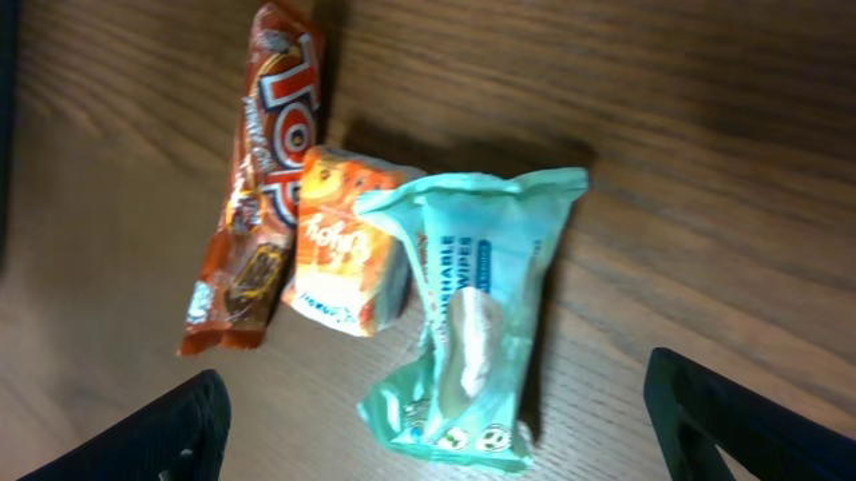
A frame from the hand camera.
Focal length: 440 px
Q1. If this photo were mirrored horizontally, which would appear on the right, the green wipes pack or the packet near (345, 287)?
A) the packet B) the green wipes pack
A1. A

Q2. Sliding the green wipes pack away from the packet near (345, 287)? Push it right or left, as the camera sees it?
A) right B) left
A2. A

